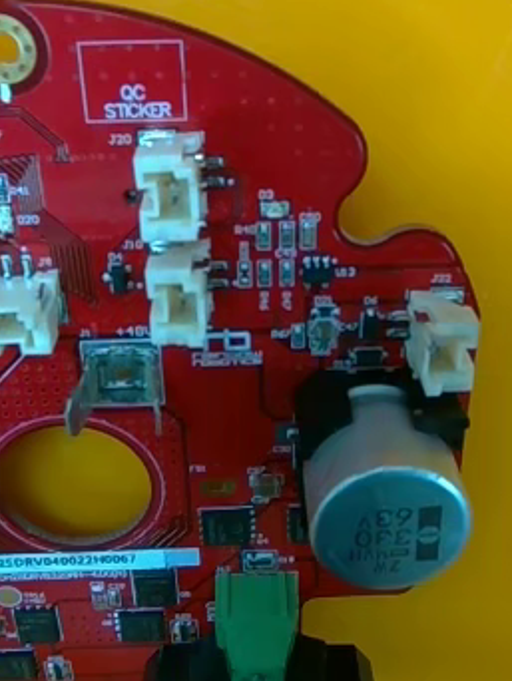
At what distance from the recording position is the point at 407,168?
0.093m

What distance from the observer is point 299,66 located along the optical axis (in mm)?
88

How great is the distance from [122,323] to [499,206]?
4.7 cm

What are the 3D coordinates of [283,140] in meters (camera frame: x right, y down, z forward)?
(0.003, -0.021, 0.080)

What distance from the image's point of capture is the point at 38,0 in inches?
2.88

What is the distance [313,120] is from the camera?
7.9 cm

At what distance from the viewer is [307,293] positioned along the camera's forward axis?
0.088 meters

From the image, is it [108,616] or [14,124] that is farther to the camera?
[108,616]

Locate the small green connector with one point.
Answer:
[257,616]

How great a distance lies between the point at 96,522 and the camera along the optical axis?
10.4cm

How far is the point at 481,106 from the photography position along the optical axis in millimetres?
90

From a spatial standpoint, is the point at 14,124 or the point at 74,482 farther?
the point at 74,482

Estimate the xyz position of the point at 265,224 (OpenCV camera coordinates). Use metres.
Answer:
(0.001, -0.013, 0.084)

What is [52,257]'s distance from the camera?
8.5 centimetres

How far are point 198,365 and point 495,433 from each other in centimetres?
4.2

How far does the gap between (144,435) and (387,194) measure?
0.135 feet

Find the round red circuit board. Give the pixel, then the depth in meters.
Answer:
(108,325), 0.089 meters

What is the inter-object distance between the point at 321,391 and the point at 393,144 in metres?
0.030

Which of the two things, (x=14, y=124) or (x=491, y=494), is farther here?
(x=491, y=494)
